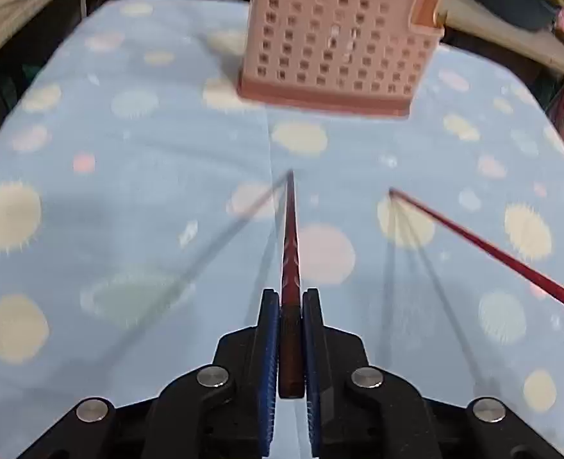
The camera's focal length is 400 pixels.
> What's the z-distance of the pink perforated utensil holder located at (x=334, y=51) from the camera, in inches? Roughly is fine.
13 inches.
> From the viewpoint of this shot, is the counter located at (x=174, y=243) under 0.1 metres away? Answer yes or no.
No.
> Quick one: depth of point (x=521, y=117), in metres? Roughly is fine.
0.47 metres.
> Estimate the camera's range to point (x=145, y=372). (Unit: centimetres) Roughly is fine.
21 centimetres.
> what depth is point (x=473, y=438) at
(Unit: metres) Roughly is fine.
0.06 metres.
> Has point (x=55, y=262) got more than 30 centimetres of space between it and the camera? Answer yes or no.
No.
